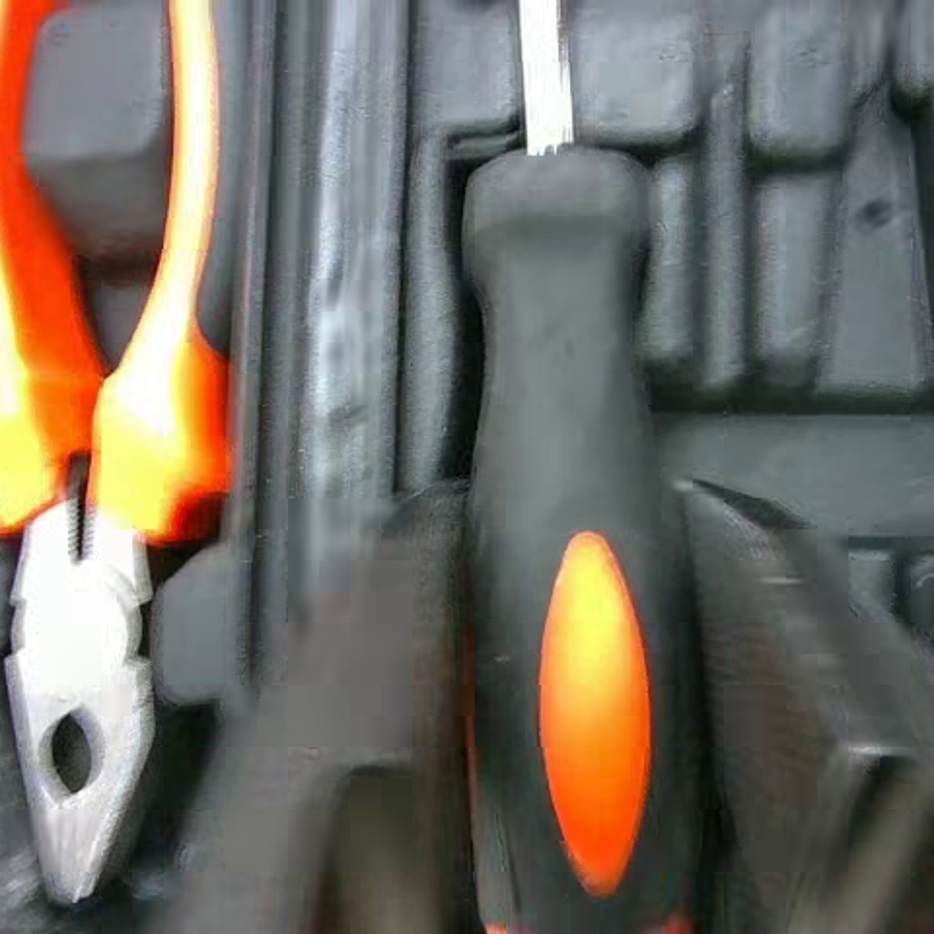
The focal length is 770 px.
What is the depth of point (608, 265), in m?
0.087
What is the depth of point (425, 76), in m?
0.103
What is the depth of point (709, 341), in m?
0.101
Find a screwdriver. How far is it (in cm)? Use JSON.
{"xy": [582, 705], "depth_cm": 7.2}
